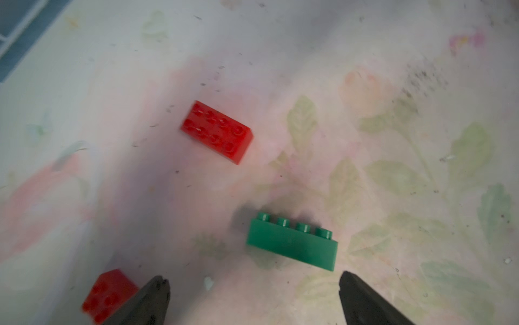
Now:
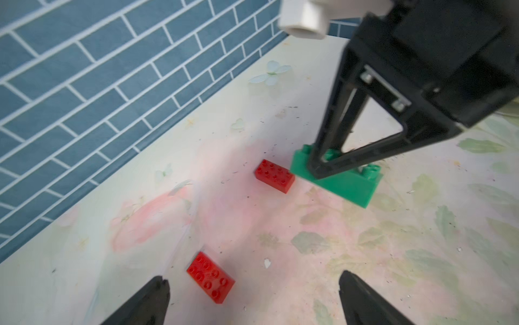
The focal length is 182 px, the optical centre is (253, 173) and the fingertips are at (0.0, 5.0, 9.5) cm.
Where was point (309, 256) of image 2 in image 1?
[272, 272]
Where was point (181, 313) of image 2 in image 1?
out of view
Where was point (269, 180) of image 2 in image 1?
[207, 143]
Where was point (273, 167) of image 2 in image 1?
[213, 118]
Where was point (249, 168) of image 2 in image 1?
[176, 117]
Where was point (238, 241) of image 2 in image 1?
[165, 249]
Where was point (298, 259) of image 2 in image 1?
[255, 277]
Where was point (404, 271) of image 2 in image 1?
[414, 296]
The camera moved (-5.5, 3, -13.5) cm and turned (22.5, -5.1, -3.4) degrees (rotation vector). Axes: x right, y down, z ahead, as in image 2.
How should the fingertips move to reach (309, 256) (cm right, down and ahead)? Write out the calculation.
Match in image 1: (272, 272)
Lens distortion: small
Corrected for the turn = (272, 272) rotated by (-22.5, 5.1, 3.4) degrees = (289, 403)
Shift in y = 403 - 256 = 147 px
Pixels from centre = 403 - 173 = 230 px
Depth = (focal length * move down - pixels from centre * move ahead) / shift = (182 * 3 - 230 * (-13.5)) / 147 = (546 - (-3105)) / 147 = 3651 / 147 = 24.8 cm
Right of the camera: about 7.7 cm
Down from the camera: about 10.5 cm
From the fingertips = (right, down, depth) - fingertips = (7.7, 10.5, 24.8) - (0.0, 5.0, 9.5) = (7.7, 5.5, 15.3) cm
Between the fingers? no
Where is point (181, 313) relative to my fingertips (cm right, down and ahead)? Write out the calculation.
Match in image 1: out of view, so can't triangulate
Depth by eye: about 25.1 cm
Right of the camera: about -9.9 cm
Down from the camera: about 18.0 cm
From the fingertips = (right, down, depth) - fingertips = (-9.9, 18.0, 25.1) - (0.0, 5.0, 9.5) = (-9.9, 13.0, 15.6) cm
Between the fingers? no
